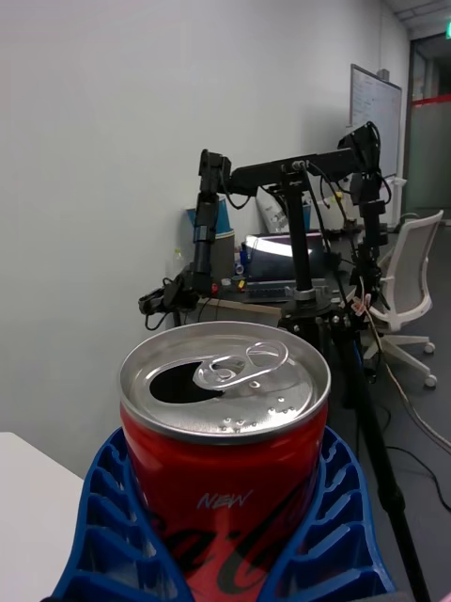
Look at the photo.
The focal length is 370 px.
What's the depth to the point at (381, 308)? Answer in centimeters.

203.4 cm.

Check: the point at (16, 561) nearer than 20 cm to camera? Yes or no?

No.

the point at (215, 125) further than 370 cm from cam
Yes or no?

No.

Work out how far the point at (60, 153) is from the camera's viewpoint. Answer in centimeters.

125.3 cm.

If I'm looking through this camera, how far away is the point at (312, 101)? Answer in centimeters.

281.5 cm.

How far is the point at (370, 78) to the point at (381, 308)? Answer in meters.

2.184 m.

